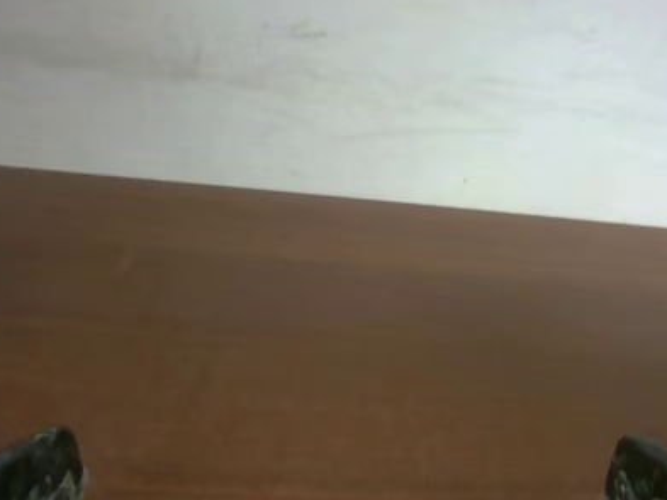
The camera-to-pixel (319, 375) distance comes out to 364 mm.
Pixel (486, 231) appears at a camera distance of 579 mm.
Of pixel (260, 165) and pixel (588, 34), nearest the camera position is pixel (588, 34).
